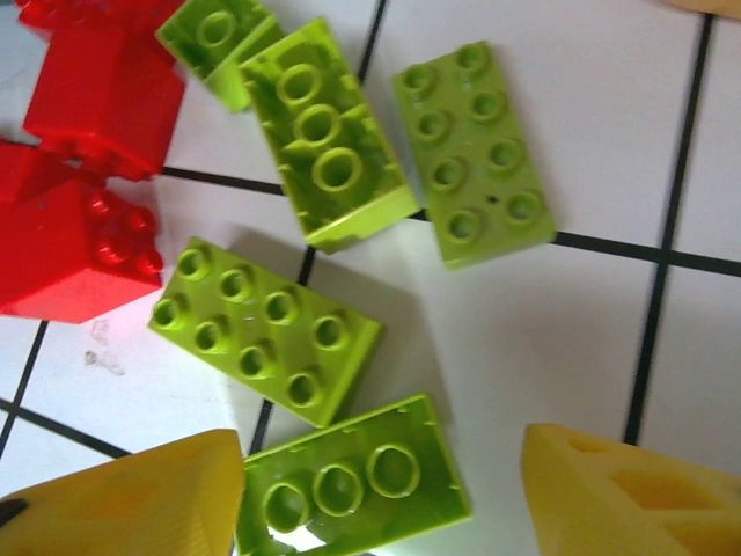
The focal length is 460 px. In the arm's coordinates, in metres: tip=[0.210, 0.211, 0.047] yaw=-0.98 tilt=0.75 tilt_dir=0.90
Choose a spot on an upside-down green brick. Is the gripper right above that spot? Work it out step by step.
Upside-down green brick: pixel (353, 485)
Going straight down, the gripper lands at: (407, 439)
Offset right in the picture ≈ -0.015 m
Offset up in the picture ≈ -0.012 m
Picture right, in the arm's axes = (cos(yaw), sin(yaw)) = (cos(-0.98), sin(-0.98)) = (0.557, -0.830)
Picture up, in the arm's axes = (-sin(yaw), cos(yaw)) = (0.830, 0.557)
Move = offset right × picture right + offset up × picture up = -0.015 × (0.557, -0.830) + (-0.012) × (0.830, 0.557) = (-0.018, 0.006) m
Goal = tip + move = (0.210, 0.211) + (-0.018, 0.006) = (0.192, 0.217) m
Length of the move = √((-0.018)² + 0.006²) = 0.019 m
Lined up (within 0.02 m)? 0.019 < 0.02, so yes
